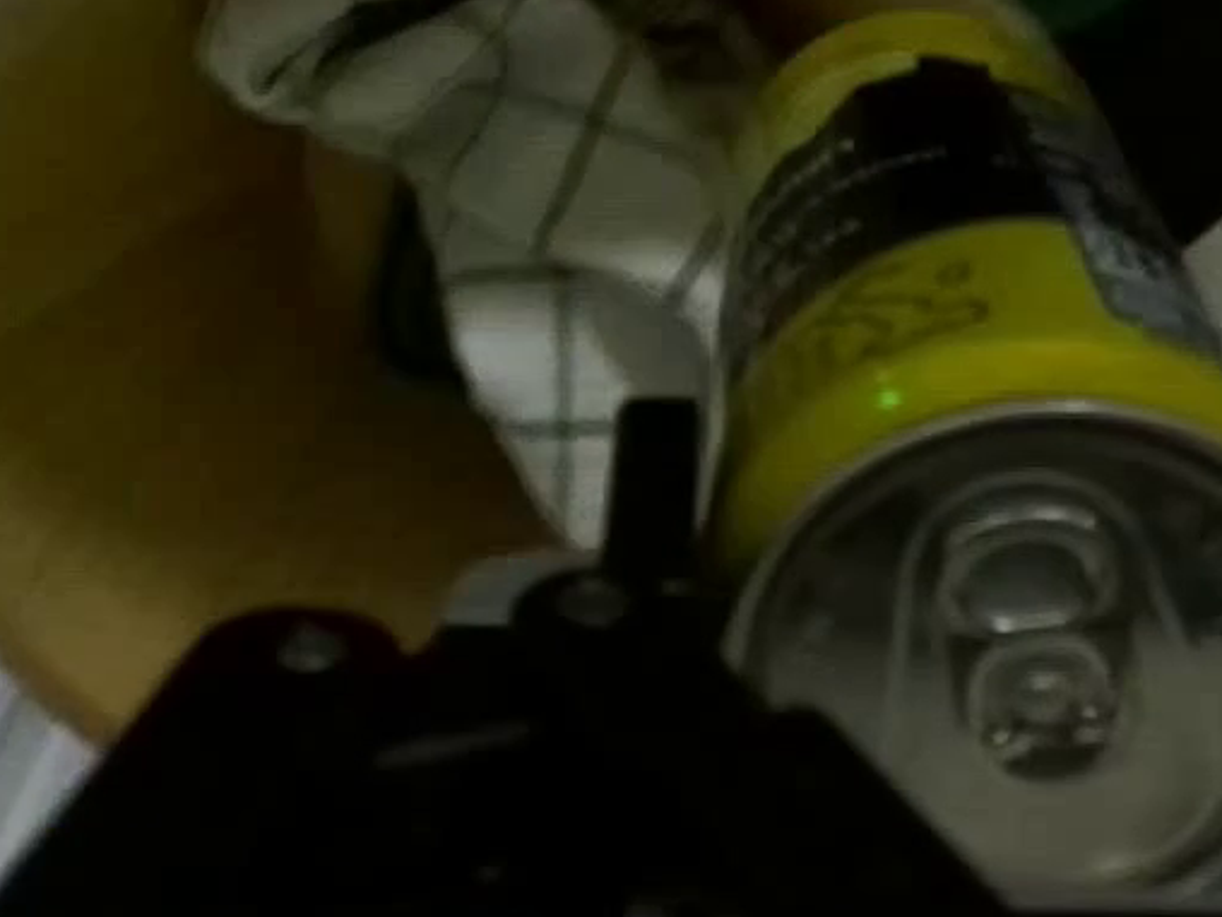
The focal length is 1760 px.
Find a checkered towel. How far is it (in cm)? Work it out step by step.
Position in the image: (484, 34)
Edge pixels: (430, 235), (727, 7)
Apparent size = √((727 - 430)² + (235 - 7)²) = 374 px
Physical size ≈ 9.1 cm
Depth = focal length · physical size / apparent size = 1760 · 9.1 / 374 = 42.8 cm
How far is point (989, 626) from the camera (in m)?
0.144
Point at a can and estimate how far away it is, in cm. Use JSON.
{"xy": [1030, 509], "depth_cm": 14.1}
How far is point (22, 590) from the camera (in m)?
0.462
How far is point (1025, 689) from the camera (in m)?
0.145
